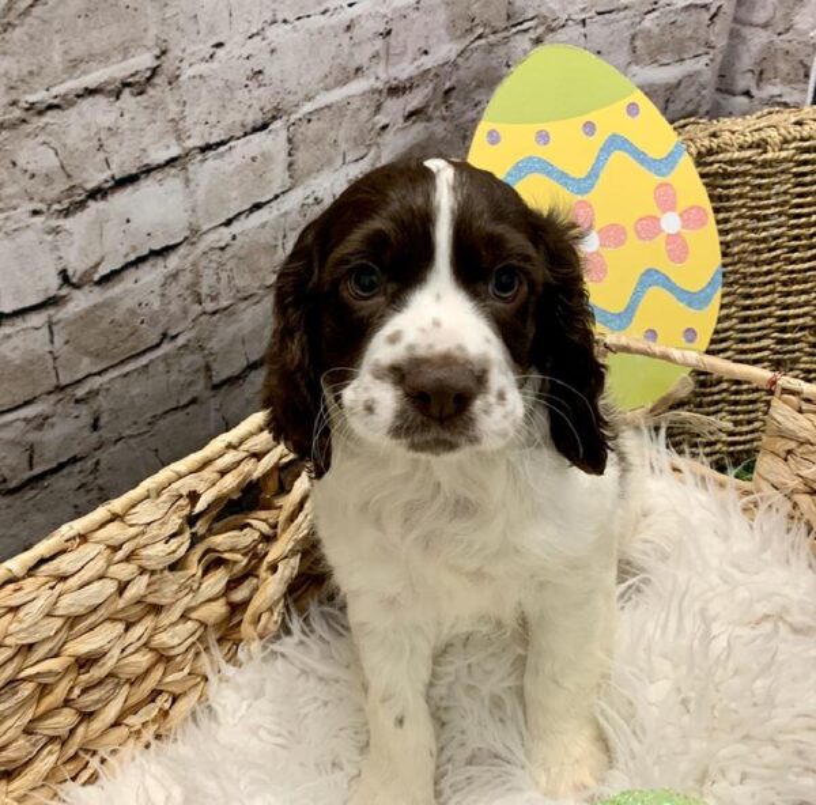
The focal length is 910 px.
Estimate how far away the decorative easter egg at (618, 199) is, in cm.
62.6
